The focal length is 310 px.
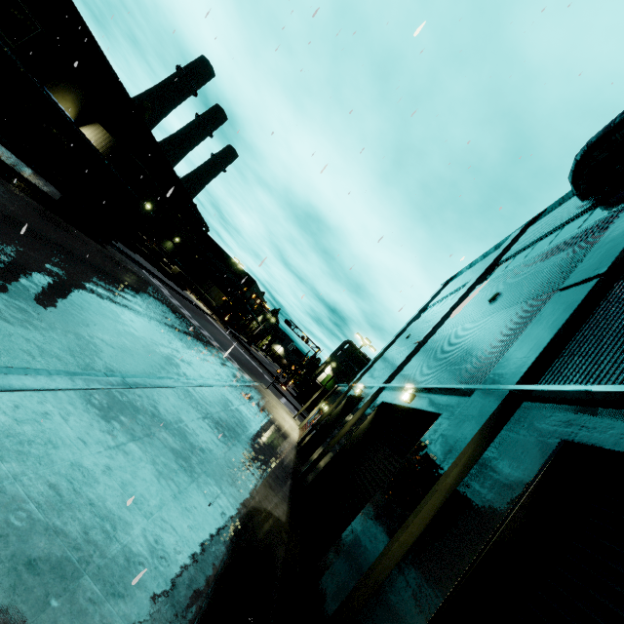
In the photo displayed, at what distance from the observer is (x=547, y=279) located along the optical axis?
7422 millimetres

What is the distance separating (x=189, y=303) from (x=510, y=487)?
135 ft

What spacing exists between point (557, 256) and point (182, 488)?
1014 centimetres

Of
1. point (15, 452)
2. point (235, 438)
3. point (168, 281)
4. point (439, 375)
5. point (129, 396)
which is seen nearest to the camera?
point (15, 452)

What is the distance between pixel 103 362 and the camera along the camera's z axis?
7.77 metres

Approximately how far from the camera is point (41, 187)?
18.6 metres

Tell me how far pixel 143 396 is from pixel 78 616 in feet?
16.4

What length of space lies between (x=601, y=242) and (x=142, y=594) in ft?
29.7

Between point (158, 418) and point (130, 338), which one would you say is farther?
point (130, 338)

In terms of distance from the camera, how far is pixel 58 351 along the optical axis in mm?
6512

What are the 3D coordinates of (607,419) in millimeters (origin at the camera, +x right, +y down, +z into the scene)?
(2975, 1083, 3137)

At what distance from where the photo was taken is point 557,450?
3.35 metres

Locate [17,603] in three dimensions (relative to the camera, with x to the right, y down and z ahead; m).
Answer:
(-2.37, 2.34, 2.51)

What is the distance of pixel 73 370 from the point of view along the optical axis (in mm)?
6402

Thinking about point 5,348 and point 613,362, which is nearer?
point 613,362

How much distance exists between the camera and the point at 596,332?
4363mm

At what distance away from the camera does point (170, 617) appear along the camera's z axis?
3.47 m

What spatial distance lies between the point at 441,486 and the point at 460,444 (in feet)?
2.21

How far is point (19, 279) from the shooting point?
7641mm

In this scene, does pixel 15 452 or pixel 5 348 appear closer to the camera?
pixel 15 452

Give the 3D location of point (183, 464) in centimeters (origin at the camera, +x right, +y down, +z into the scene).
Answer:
(-261, 310, 634)

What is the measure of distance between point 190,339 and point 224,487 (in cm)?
1449

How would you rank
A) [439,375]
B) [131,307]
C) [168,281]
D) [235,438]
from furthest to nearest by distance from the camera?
[168,281], [131,307], [235,438], [439,375]
